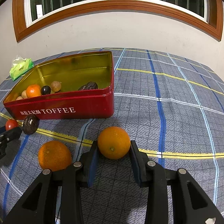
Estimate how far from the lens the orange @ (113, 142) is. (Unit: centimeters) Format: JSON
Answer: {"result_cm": 9.9}
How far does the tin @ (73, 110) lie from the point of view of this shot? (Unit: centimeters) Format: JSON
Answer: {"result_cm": 14.3}
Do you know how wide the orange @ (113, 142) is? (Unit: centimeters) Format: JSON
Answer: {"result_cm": 3.3}
